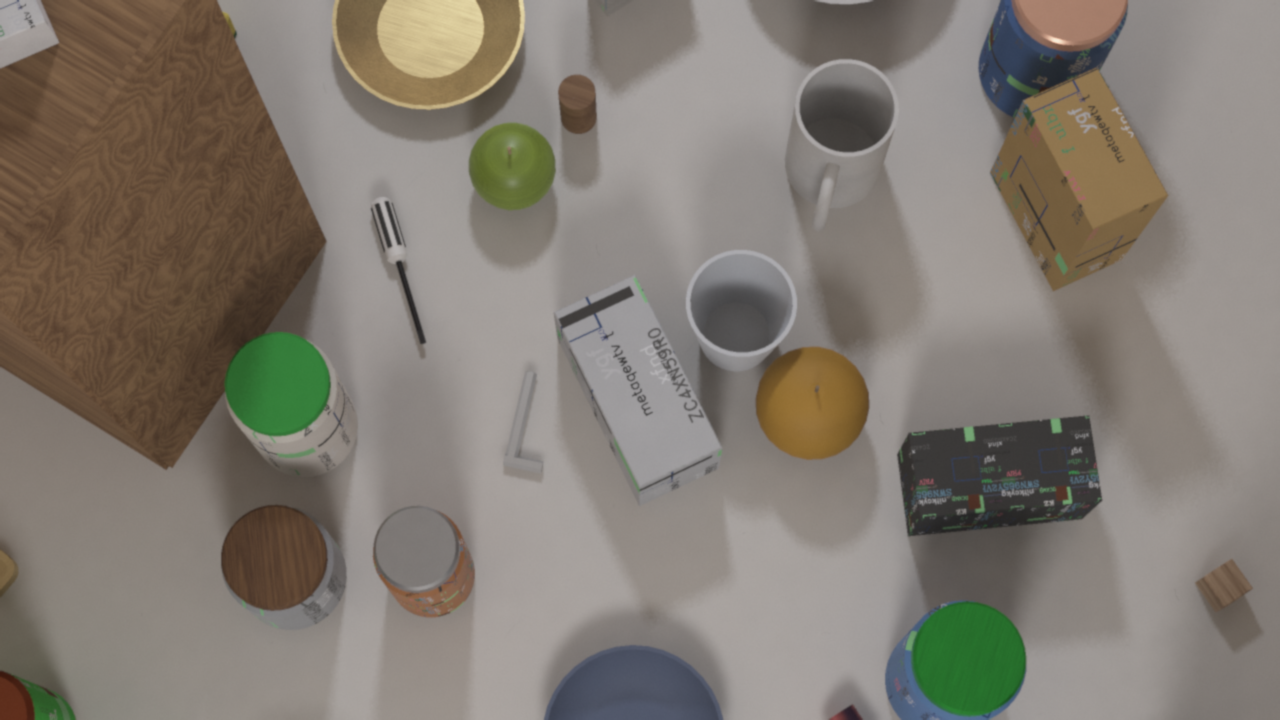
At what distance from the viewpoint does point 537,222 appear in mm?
1643

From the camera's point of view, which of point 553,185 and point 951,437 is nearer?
point 951,437

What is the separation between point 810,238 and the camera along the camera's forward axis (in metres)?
1.640

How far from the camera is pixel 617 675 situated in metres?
1.548

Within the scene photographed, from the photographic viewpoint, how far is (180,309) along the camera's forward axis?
1.429 m

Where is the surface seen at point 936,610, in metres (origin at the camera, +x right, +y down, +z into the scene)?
(0.194, 0.164, 1.443)

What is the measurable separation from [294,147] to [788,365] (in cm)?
41.5

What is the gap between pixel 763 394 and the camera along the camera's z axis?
155.3 centimetres

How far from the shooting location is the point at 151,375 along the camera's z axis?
4.749 ft

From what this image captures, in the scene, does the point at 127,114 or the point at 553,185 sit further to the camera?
the point at 553,185

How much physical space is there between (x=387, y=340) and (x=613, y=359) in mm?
186

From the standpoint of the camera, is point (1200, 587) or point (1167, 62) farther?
point (1167, 62)

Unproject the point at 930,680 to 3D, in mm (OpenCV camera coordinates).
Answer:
(187, 206, 1414)

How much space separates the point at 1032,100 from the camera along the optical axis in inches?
59.33

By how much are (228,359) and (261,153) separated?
0.221 metres

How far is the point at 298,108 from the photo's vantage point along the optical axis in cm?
166.6

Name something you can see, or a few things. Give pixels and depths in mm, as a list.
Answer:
- block (1223, 585): 1550 mm
- jar (291, 404): 1463 mm

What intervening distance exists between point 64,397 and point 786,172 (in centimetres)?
55.0
